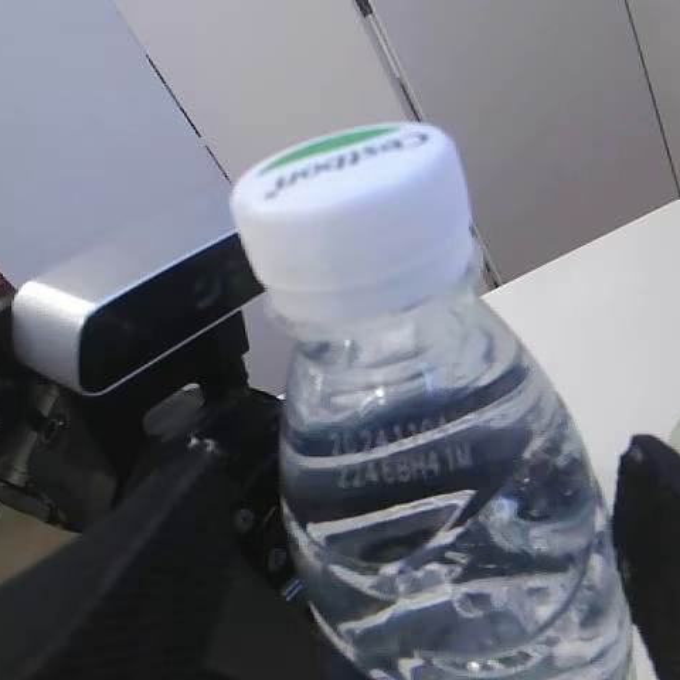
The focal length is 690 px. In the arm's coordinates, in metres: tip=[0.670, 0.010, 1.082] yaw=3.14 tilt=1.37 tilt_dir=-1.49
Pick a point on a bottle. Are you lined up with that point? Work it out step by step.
Bottle: at (445, 516)
Going straight down, the gripper lands at: (431, 481)
Offset right in the image ~ 0.000 m
Offset up in the image ~ -0.002 m
Image right, in the arm's axes = (cos(yaw), sin(yaw)) = (cos(3.14), sin(3.14)) = (-1.000, 0.002)
Image up, in the arm's axes = (-sin(yaw), cos(yaw)) = (-0.002, -1.000)
Move = offset right * image right + offset up * image up = 0.000 * (-1.000, 0.002) + (-0.002) * (-0.002, -1.000) = (0.000, 0.002) m
Goal = tip + move = (0.670, 0.010) + (0.000, 0.002) = (0.670, 0.012) m
Length of the move = sqrt(0.000**2 + 0.002**2) = 0.002 m
Lined up (within 0.02 m)? 0.002 < 0.02, so yes
